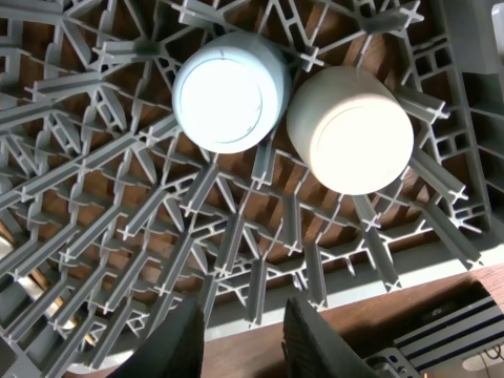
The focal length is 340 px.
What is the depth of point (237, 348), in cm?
39.6
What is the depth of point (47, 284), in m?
0.366
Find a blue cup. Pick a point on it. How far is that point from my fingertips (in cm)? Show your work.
Where the fingertips would meet: at (242, 313), depth ≈ 9.5 cm
Blue cup: at (230, 89), depth ≈ 17.5 cm
Forward = object depth − fingertip depth = 17.5 − 9.5 = 8.0 cm
Right of the fingertips ≈ -0.7 cm
Down from the fingertips ≈ -8.5 cm
Straight-line distance = √(forward² + right² + down²) = √(8.0² + (-0.7)² + (-8.5)²) = 11.7 cm
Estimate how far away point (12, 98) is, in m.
0.288
